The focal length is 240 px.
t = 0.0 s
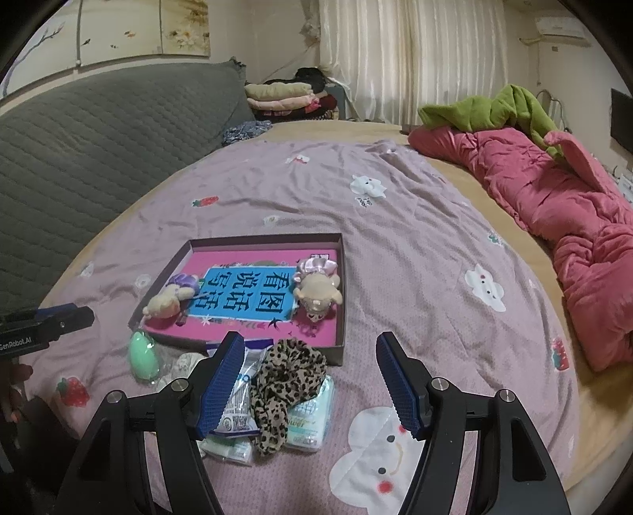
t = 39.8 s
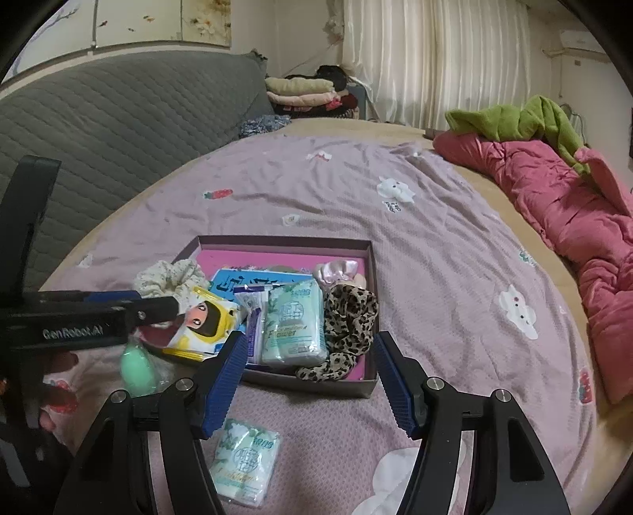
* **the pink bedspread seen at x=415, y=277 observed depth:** 32.9 cm
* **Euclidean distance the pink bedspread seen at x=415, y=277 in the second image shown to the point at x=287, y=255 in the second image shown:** 20.1 cm
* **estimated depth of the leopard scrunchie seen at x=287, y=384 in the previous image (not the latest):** 19.8 cm
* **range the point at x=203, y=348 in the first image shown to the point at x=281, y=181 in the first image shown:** 50.7 cm
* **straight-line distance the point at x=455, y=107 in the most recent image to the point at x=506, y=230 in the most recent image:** 245.2 cm
